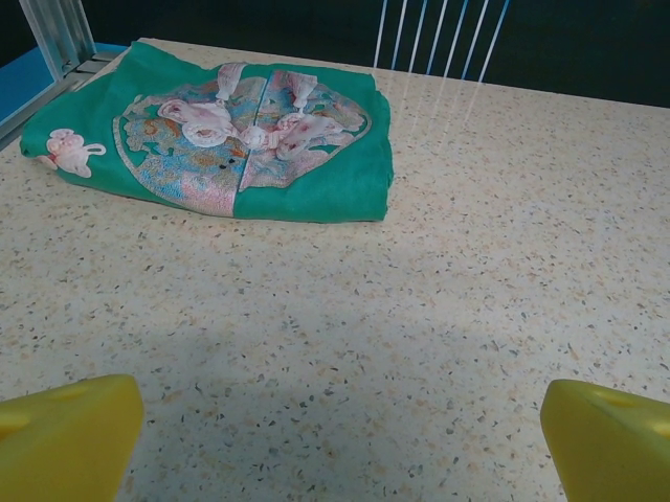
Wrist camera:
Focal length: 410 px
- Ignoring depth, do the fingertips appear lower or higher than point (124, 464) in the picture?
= higher
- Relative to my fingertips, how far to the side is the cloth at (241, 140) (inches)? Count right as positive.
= -2.6
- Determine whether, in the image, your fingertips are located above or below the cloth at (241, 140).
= below
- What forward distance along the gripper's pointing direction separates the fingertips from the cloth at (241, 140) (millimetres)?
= 195
